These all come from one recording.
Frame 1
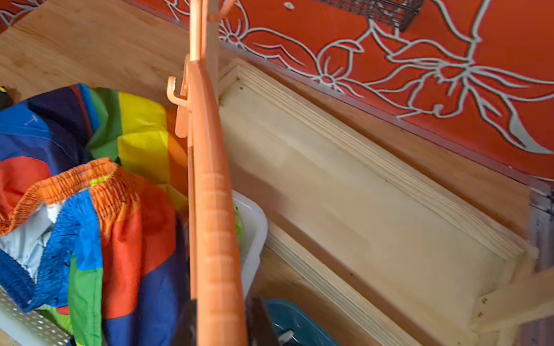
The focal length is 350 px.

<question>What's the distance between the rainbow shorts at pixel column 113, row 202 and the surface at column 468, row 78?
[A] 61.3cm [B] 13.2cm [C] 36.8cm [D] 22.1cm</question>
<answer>[A]</answer>
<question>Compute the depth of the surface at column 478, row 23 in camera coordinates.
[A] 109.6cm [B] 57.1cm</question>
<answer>[B]</answer>
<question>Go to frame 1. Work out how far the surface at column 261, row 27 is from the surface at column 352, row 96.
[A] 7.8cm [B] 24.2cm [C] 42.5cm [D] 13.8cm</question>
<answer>[B]</answer>
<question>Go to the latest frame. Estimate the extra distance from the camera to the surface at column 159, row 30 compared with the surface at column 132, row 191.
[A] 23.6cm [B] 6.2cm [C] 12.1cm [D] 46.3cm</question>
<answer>[D]</answer>
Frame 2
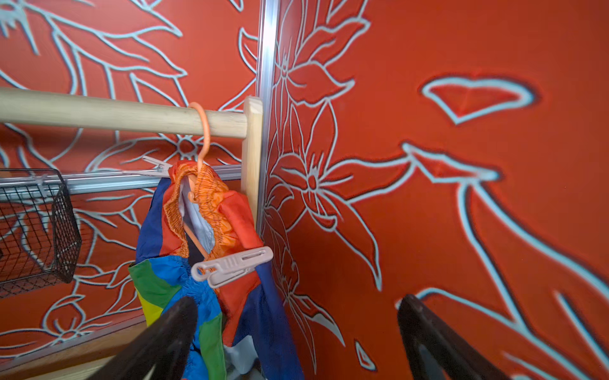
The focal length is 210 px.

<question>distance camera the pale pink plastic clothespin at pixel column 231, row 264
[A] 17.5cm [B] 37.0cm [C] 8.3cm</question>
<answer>[A]</answer>
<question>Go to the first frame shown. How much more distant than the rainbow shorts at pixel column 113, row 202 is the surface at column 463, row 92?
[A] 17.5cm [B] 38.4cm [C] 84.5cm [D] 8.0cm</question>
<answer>[B]</answer>
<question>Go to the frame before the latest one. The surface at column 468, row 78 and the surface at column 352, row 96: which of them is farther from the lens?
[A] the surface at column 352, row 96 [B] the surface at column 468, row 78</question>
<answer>[A]</answer>
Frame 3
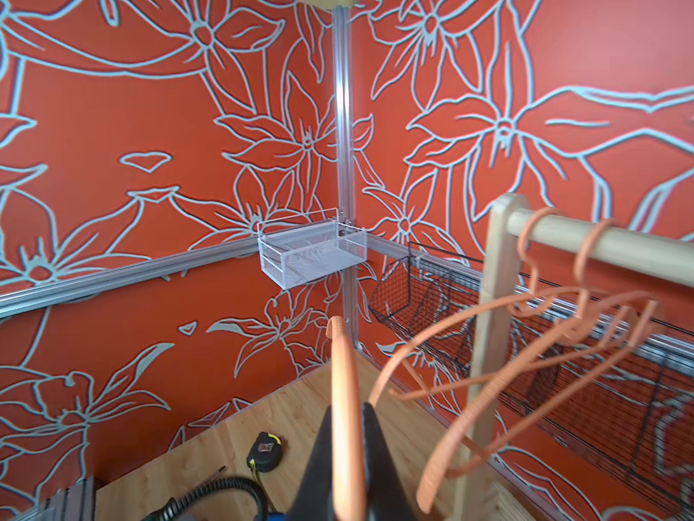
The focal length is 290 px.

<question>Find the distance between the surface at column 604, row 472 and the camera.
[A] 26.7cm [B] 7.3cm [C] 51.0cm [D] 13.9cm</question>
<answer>[C]</answer>
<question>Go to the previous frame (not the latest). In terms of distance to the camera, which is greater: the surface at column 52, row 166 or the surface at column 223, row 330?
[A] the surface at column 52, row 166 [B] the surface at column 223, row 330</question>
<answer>[A]</answer>
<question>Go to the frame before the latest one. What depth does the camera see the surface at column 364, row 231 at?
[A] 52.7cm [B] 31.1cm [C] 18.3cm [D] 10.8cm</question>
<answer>[B]</answer>
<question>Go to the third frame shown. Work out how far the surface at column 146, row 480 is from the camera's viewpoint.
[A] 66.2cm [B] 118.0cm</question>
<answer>[A]</answer>
